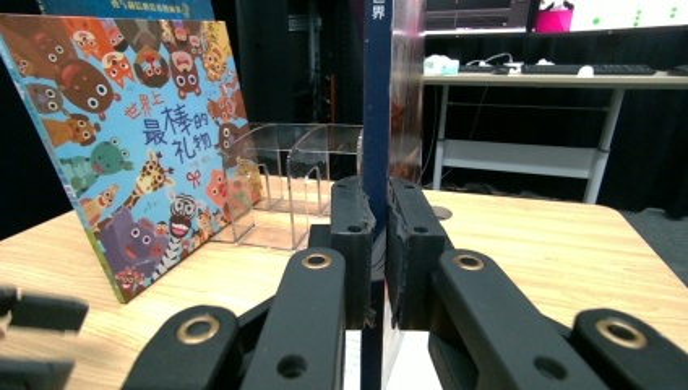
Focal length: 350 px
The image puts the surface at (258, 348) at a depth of 2 inches.
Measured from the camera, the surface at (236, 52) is 55 inches away.
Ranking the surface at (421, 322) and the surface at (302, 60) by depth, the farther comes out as the surface at (302, 60).
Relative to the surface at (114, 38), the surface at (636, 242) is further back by 4 inches.
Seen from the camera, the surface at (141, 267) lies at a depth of 14 inches.
